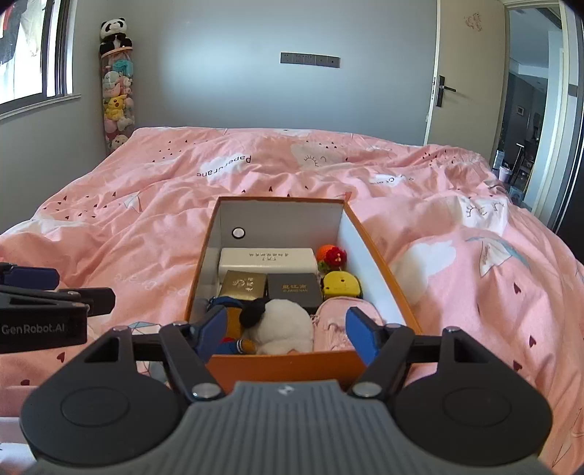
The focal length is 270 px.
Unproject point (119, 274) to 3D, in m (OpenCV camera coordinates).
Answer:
(-0.270, 0.045, 0.377)

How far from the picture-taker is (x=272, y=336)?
26.3 cm

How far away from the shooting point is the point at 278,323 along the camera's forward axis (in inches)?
10.69

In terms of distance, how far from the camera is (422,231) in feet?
1.423

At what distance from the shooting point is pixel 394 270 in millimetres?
369

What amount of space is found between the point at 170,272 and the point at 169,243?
0.232 ft

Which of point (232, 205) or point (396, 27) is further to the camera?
point (396, 27)

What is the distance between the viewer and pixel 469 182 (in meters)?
0.840

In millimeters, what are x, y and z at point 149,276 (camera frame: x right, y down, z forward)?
(-220, 48, 393)

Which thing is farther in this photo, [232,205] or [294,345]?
[232,205]

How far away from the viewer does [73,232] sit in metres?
0.389

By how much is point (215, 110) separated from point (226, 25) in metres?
0.705

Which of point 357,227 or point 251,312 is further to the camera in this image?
point 357,227

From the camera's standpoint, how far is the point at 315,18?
147.1 centimetres

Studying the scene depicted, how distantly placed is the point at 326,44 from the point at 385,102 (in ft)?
2.082

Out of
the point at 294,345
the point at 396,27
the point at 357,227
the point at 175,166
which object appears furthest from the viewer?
the point at 396,27

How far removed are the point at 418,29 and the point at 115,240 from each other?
230.4 cm

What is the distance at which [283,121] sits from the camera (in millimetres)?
1919

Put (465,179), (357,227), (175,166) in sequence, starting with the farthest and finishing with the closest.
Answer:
(465,179), (175,166), (357,227)

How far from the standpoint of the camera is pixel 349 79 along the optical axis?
172.4cm

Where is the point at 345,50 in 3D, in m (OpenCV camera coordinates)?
(0.425, -1.437, 1.604)

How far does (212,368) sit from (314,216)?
1.053 feet

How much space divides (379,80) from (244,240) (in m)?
1.898
